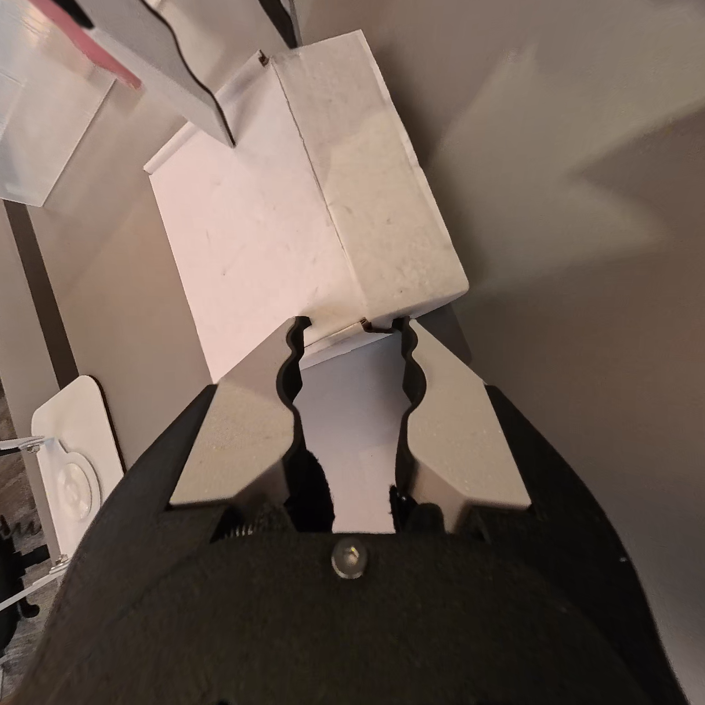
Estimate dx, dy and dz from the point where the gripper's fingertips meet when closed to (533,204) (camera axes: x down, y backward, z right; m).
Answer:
(-0.061, -0.001, 0.093)

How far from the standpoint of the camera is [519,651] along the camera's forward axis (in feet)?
0.131

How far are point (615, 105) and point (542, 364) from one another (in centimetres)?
12.5

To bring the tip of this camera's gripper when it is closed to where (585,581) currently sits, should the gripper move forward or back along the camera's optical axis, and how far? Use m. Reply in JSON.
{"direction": "back", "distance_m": 0.102}

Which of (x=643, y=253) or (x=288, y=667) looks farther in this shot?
(x=643, y=253)

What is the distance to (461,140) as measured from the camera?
6.49 inches

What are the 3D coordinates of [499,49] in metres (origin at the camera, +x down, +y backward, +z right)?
(-0.159, -0.156, 0.077)

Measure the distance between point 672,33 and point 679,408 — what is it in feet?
0.539

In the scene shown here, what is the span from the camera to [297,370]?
0.108 meters

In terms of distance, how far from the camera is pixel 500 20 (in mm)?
155

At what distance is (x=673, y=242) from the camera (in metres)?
0.131

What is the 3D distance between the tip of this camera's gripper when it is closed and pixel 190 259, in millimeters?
111

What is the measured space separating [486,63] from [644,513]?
9.45 inches

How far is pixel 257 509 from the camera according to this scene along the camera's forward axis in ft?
0.214

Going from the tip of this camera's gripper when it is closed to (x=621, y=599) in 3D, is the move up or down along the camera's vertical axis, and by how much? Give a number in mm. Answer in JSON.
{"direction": "down", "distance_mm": 55}

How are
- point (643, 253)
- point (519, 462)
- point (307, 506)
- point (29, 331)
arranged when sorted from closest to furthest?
1. point (519, 462)
2. point (643, 253)
3. point (307, 506)
4. point (29, 331)

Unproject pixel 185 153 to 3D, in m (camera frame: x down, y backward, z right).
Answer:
(-0.120, -0.179, -0.101)

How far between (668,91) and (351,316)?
6.71 inches

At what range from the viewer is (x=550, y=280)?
15.0 cm

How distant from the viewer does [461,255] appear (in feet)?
0.549

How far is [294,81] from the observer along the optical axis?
0.152 meters

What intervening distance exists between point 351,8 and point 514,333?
0.227 meters

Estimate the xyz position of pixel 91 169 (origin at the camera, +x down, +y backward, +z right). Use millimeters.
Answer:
(-190, -306, -271)

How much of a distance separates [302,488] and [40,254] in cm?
42.7

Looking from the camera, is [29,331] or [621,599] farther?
[29,331]

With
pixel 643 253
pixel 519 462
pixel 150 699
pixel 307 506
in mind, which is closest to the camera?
pixel 150 699
